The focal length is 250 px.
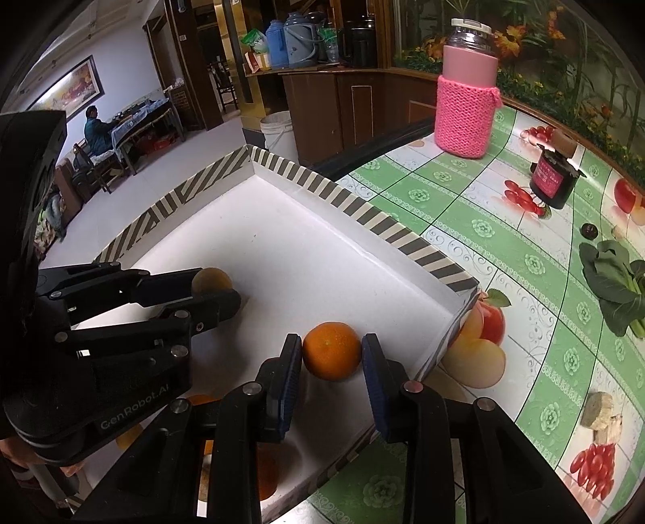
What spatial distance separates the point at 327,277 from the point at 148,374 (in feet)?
0.398

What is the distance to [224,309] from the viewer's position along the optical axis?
137 millimetres

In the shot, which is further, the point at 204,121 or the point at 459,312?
the point at 204,121

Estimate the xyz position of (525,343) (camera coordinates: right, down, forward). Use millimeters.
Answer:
(134, 45, 126)

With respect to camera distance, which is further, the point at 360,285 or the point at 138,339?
the point at 360,285

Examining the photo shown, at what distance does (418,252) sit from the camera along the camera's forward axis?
0.452ft

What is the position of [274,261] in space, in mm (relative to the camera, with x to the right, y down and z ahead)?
(-39, -11, 172)

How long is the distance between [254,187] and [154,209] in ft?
0.316

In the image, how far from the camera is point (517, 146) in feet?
0.902

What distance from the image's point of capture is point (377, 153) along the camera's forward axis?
0.852 feet

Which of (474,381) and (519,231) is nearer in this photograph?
(474,381)

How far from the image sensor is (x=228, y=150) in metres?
2.093

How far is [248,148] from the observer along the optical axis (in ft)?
0.658

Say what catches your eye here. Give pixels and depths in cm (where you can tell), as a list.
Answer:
- green patterned tablecloth [524,258]: 16.4 cm
- orange [331,351]: 11.1 cm
- brown round fruit [212,279]: 14.1 cm
- pink knitted-sleeve bottle [468,105]: 19.8 cm
- dark jar [552,177]

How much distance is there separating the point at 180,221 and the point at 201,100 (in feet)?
11.819

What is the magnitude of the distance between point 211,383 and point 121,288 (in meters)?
0.080

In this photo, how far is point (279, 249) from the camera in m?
0.178

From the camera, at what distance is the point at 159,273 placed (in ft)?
0.568
